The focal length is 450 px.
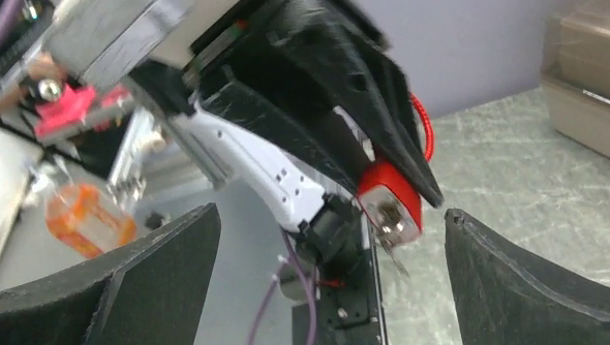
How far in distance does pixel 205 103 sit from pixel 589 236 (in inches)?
21.92

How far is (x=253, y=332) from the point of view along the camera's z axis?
2.187ft

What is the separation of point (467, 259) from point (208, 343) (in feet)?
2.12

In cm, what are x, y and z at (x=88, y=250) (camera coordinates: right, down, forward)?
(-38.8, 14.0, 84.9)

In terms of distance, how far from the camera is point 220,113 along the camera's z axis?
0.20 m

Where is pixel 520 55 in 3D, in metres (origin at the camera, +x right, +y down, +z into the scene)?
(0.373, -0.203, 0.739)

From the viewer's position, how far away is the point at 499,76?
770mm

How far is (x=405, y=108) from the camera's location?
24.0cm

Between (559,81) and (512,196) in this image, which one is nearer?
(559,81)

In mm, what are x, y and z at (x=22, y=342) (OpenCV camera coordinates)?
(-38, 23, 64)

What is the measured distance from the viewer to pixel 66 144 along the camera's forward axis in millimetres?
1681

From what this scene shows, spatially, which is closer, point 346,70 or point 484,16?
point 346,70

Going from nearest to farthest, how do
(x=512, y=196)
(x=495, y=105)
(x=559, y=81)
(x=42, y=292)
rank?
(x=42, y=292), (x=559, y=81), (x=512, y=196), (x=495, y=105)

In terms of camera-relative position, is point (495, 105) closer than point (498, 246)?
No

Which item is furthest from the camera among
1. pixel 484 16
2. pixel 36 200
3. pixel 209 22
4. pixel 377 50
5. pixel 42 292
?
pixel 36 200

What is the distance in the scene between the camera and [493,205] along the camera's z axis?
63.8cm

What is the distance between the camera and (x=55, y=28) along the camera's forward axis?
13.9cm

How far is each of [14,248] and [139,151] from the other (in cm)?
208.0

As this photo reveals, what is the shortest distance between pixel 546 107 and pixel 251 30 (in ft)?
2.25

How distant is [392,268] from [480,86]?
14.90 inches

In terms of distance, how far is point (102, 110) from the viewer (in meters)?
1.34

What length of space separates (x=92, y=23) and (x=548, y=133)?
0.70 m

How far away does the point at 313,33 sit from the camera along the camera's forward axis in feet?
0.57
